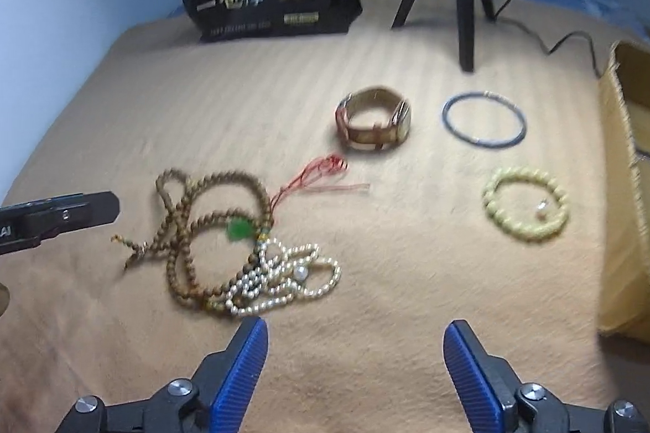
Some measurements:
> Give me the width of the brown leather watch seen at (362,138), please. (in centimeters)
5.7
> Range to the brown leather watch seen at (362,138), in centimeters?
24.6
